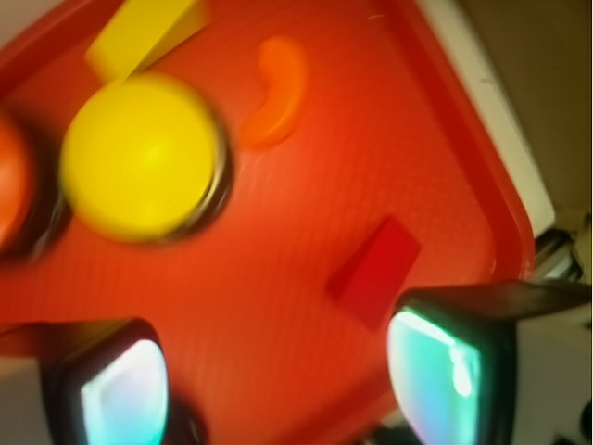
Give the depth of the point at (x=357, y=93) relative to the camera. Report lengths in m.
About 0.185 meters
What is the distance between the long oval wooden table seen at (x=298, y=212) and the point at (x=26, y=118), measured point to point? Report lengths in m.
No long oval wooden table in view, so I can't say.
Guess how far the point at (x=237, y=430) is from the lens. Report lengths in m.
About 0.187 meters
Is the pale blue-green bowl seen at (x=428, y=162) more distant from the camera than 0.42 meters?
I can't find the pale blue-green bowl in this picture.
